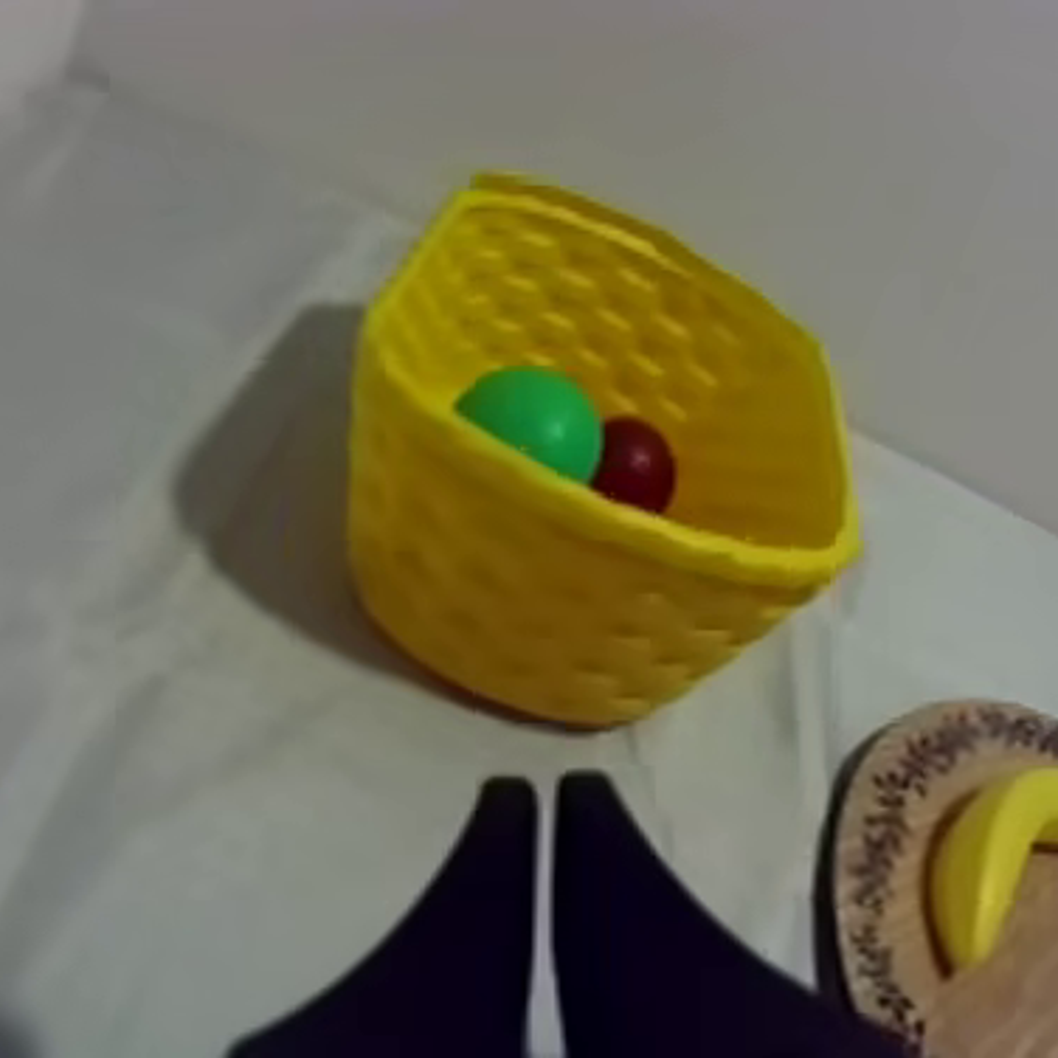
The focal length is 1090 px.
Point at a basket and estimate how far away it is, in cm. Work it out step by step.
Location: (569, 600)
Endpoints: (369, 313), (779, 620)
Apparent span = √((779 - 369)² + (620 - 313)²) = 512 px
Actual span ≈ 17.6 cm
Distance from the camera = focal length · actual span / apparent span = 1090 · 17.6 / 512 = 37.5 cm
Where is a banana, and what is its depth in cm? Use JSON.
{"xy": [1028, 808], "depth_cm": 43.6}
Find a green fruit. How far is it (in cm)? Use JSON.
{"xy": [524, 400], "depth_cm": 41.2}
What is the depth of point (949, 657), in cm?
55.7
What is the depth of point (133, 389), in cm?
46.5
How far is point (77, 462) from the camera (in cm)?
41.8
